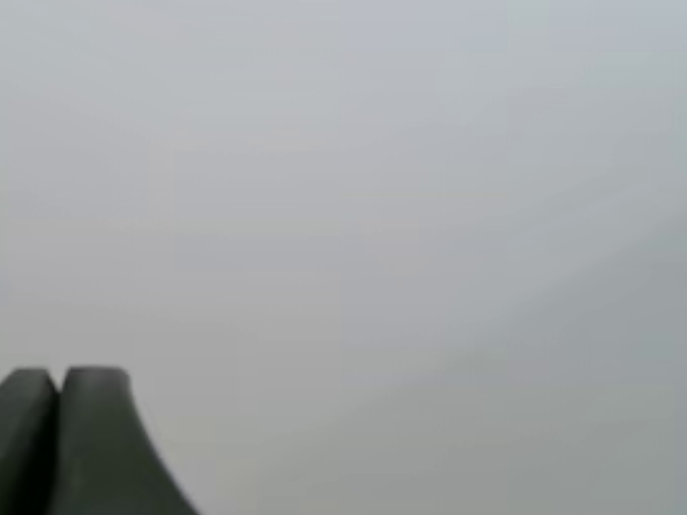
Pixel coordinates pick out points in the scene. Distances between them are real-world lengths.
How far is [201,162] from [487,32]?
0.153 metres

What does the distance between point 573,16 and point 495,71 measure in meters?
0.050

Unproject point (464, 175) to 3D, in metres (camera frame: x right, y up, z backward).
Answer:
(0.054, 0.039, -0.480)

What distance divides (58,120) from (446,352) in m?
0.201

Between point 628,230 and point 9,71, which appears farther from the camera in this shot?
point 628,230

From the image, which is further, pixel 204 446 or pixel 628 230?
pixel 628 230

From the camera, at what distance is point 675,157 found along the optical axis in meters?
0.505

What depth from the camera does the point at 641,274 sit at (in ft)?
1.619

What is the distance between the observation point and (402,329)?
46.4cm

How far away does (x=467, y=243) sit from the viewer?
1.562ft

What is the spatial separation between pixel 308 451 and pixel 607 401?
0.450 feet

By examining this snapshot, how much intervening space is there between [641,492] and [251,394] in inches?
6.98

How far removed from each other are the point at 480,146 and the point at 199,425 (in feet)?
0.595

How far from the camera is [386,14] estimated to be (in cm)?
48.0

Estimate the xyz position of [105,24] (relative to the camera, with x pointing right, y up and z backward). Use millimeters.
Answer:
(-109, 107, -448)

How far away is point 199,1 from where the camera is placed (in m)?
0.459

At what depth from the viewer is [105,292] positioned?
43.5cm

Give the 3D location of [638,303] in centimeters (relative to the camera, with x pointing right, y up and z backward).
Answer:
(13.2, -1.9, -49.2)

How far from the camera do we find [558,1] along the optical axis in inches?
19.74

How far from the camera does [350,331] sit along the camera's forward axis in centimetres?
45.9
